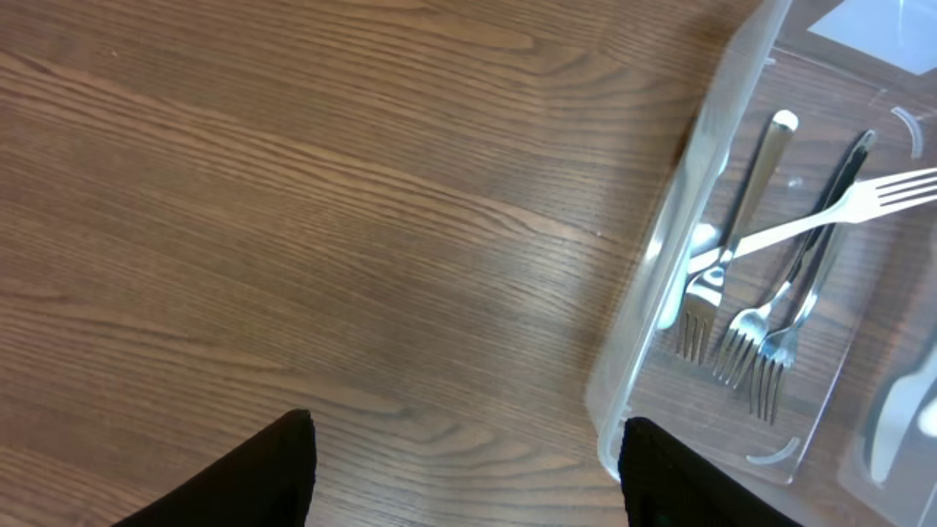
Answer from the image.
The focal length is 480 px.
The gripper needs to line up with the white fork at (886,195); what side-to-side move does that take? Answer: right 29.8 centimetres
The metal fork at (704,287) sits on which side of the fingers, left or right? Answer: right
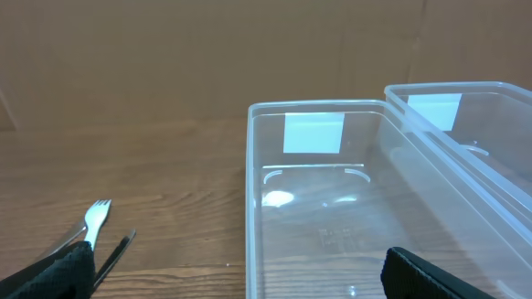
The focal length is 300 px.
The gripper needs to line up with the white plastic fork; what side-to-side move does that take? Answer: left 17.5 centimetres
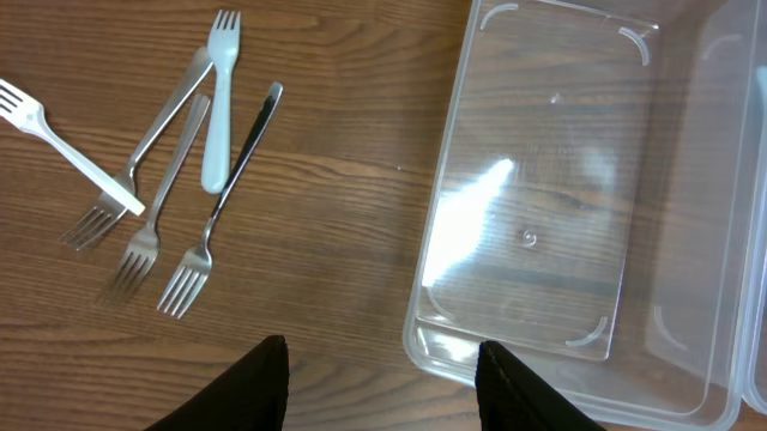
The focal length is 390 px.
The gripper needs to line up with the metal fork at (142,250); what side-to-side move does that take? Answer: left 19.3 centimetres
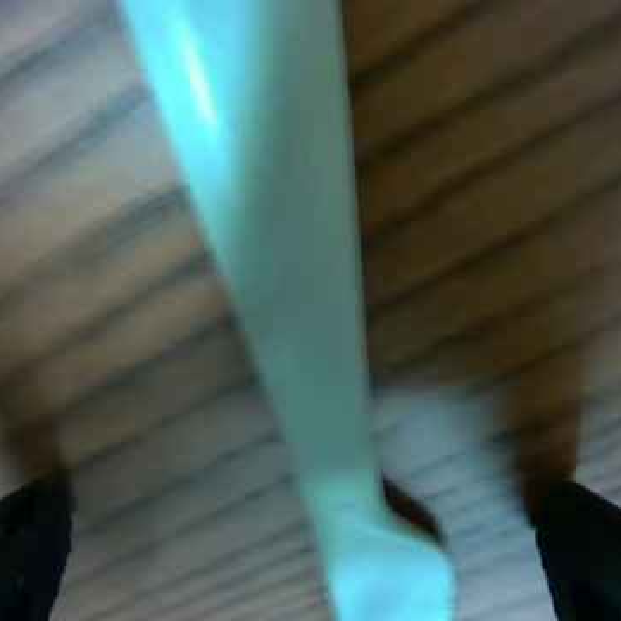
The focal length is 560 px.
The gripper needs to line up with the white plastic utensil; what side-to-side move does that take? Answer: left 0.6 centimetres
